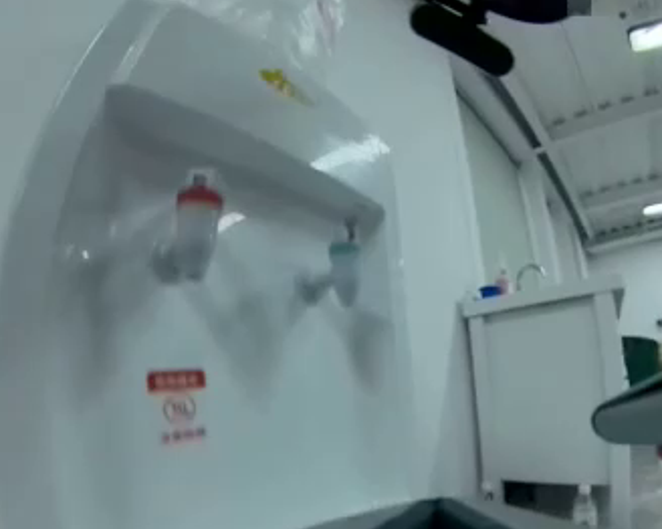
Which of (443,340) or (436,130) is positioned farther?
(436,130)

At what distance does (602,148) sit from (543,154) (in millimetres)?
981

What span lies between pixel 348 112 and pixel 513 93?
8.423ft

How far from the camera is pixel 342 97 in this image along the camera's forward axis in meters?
0.898

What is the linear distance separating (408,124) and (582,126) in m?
3.208

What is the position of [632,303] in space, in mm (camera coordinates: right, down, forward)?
(4955, 333, 3493)

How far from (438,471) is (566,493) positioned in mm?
562

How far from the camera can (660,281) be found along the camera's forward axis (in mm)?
3215

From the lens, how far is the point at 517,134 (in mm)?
2737

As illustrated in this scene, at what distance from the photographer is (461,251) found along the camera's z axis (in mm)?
1103

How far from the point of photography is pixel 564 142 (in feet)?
9.932

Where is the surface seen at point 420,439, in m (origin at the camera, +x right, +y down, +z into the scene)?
(0.229, 0.475, 0.712)

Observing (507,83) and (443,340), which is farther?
(507,83)

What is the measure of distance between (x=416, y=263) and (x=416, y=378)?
1.148ft

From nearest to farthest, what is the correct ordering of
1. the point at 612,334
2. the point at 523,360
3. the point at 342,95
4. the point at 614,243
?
the point at 612,334 < the point at 523,360 < the point at 342,95 < the point at 614,243

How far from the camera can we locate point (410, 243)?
3.009 feet

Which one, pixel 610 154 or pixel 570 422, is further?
pixel 610 154

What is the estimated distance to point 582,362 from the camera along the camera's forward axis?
2.042 ft

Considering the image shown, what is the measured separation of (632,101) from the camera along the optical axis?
2310 mm

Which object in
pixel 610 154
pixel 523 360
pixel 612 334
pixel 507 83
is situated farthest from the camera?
pixel 610 154

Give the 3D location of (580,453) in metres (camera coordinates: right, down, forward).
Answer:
(0.684, 0.508, 0.544)

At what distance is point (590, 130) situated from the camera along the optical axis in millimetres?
2757

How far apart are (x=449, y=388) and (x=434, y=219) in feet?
1.938
